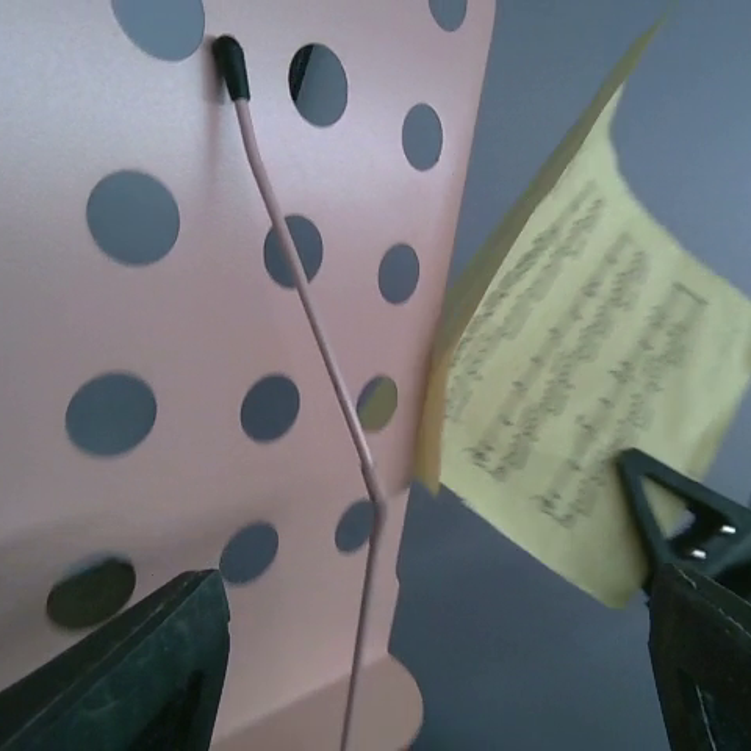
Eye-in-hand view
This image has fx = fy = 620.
Q1. left or right of the gripper, the pink stand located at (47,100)?
A. right
B. left
A1. B

Q2. Would the hand remain short of the pink stand following a 8 cm forward move along its axis?
A. No
B. Yes
A2. A

Q3. Tell me whether the pink stand is above or below the gripper axis in the wrist view, and how far.
A. 7.1 cm up
B. 7.1 cm down
A3. A

